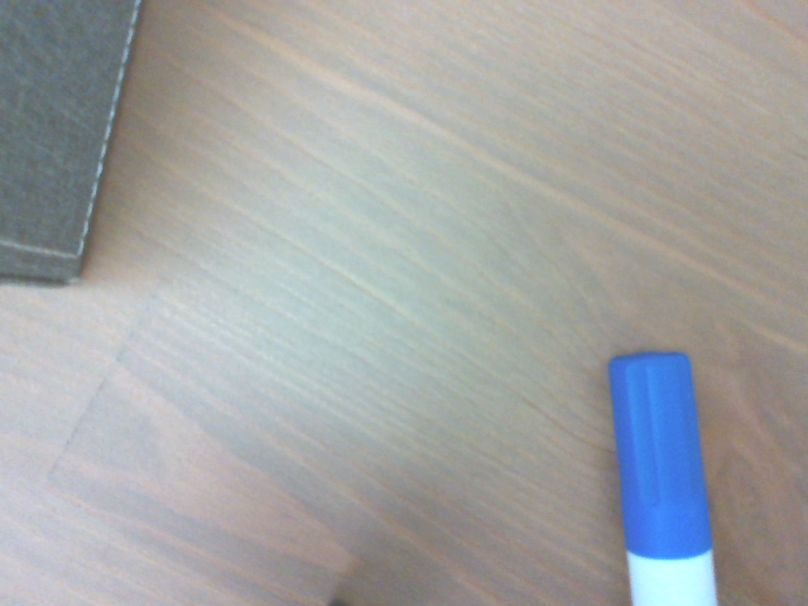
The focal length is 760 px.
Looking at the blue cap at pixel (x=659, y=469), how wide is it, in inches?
0.6
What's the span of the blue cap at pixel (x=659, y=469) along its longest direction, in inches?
1.4
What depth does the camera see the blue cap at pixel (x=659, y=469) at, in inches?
5.4
